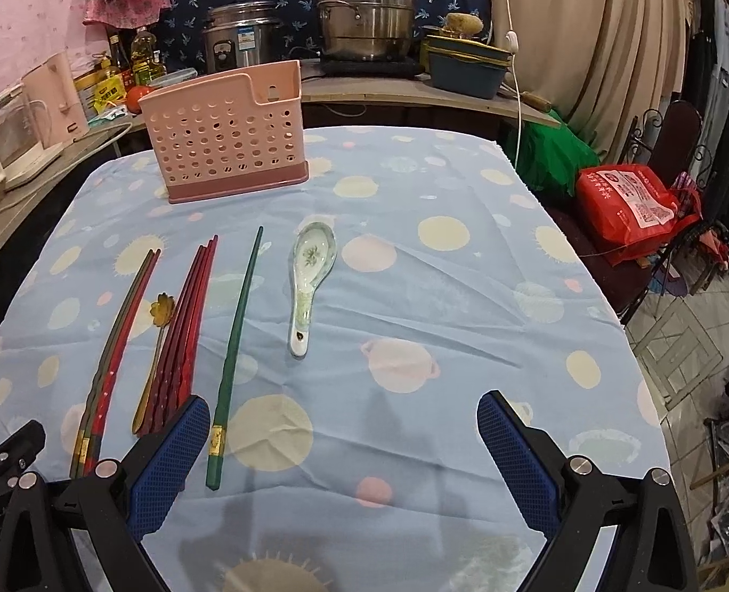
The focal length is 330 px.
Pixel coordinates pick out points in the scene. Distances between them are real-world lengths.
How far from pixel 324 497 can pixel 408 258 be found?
20.3 centimetres

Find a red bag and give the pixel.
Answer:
(631, 203)

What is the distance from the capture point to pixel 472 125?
768mm

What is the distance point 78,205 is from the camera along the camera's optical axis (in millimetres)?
384

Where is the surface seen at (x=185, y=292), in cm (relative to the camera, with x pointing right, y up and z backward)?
(-15.3, 0.4, -25.4)

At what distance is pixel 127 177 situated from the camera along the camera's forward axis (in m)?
0.433

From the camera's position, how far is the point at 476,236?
12.29 inches

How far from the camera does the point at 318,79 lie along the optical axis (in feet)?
2.395

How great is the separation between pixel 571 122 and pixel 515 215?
44.12 inches

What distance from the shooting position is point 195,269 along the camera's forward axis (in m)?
0.273

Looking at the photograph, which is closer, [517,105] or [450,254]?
[450,254]

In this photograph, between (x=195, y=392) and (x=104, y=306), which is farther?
(x=104, y=306)

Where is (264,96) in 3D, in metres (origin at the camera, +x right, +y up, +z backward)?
(-0.120, 0.248, -0.342)

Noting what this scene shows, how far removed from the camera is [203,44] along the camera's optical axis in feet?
2.922

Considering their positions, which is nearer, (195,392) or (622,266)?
(195,392)

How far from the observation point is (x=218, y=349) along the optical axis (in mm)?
220

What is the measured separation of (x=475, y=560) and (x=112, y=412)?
0.840 ft

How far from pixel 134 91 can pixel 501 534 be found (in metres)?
1.134

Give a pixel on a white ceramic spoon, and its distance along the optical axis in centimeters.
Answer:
(308,281), 26.5 centimeters
